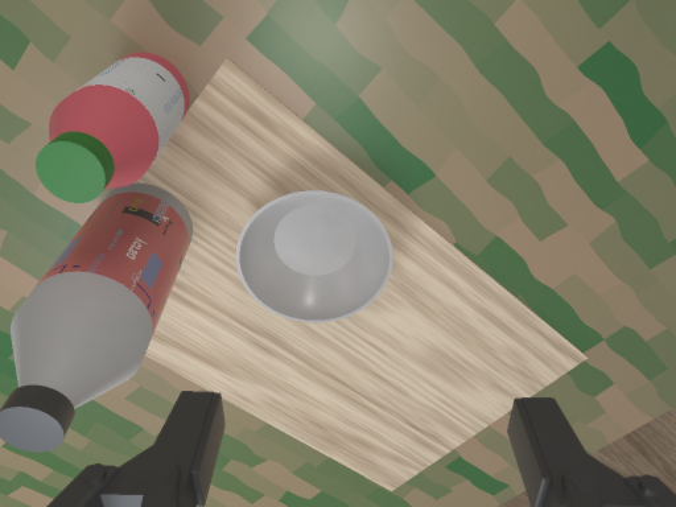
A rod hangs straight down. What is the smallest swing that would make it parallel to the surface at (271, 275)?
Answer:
43 deg.
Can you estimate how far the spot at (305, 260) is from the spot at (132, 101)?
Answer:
18.6cm.
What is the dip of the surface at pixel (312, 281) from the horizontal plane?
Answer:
42 deg.
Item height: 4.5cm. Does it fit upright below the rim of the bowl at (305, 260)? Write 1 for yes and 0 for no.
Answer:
0
